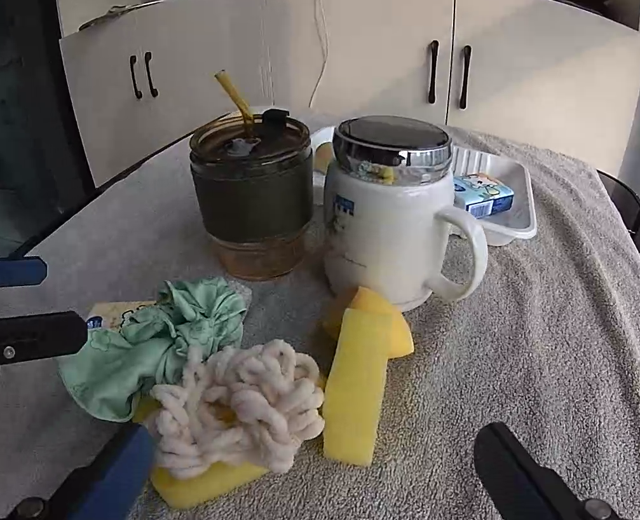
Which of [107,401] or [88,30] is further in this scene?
[88,30]

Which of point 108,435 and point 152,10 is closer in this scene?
point 108,435

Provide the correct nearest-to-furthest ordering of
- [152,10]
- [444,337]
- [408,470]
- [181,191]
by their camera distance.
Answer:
[408,470], [444,337], [181,191], [152,10]

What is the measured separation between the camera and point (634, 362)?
212 mm

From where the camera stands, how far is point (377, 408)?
6.16 inches

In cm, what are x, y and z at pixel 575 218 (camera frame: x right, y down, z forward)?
(30.2, -6.0, 39.1)

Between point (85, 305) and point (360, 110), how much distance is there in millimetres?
669

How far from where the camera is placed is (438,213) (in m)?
0.23

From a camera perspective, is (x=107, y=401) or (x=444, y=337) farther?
(x=444, y=337)

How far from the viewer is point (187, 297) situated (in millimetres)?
207

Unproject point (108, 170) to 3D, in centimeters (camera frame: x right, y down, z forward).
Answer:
(-70.4, -32.6, 115.8)

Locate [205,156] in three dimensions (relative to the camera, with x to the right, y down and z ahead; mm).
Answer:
(-75, -71, 247)

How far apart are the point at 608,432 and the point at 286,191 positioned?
0.872 feet

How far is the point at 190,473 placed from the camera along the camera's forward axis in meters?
0.14

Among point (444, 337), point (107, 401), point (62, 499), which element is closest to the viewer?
point (62, 499)

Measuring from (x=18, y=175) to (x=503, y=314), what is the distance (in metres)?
1.71

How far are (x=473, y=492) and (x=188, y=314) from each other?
17.6cm

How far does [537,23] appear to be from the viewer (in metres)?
0.54

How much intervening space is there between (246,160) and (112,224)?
0.24 m

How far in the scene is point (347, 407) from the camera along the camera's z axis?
157 millimetres

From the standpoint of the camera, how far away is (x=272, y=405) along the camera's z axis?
0.15 metres

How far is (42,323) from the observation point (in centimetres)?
12.6

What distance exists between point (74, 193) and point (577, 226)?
4.803ft
